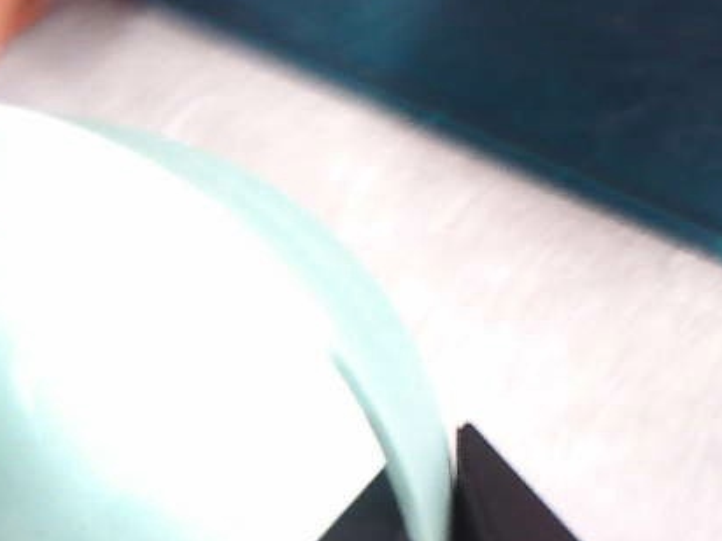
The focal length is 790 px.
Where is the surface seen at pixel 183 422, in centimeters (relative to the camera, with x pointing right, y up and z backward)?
(-3.4, -3.0, -15.8)

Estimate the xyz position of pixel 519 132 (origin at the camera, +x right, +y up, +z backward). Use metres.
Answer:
(0.055, 0.048, -0.270)

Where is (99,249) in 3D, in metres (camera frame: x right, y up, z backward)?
(-0.045, 0.004, -0.142)

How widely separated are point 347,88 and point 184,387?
6.13 inches

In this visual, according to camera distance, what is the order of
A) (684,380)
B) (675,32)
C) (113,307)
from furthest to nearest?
(684,380) > (675,32) > (113,307)

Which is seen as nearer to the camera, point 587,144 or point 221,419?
point 221,419

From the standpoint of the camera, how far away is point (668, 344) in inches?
10.85

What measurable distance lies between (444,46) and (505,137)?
38 mm

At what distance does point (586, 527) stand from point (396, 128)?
166 mm

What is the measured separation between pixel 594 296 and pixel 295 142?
123 mm

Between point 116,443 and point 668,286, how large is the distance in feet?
0.636

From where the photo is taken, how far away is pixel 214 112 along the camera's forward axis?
11.77 inches

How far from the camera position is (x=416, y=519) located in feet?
0.304

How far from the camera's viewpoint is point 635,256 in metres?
0.273

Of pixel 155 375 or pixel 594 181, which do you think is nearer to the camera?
pixel 155 375

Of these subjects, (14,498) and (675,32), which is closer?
(14,498)

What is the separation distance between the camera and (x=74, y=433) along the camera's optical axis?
15.9 centimetres

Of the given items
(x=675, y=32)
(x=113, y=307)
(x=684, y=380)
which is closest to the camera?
(x=113, y=307)

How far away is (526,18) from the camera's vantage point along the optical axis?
0.262m

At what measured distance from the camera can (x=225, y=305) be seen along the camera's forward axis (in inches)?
5.81

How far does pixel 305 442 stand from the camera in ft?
0.498

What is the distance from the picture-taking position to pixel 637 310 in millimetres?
276

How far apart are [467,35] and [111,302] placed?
0.550ft
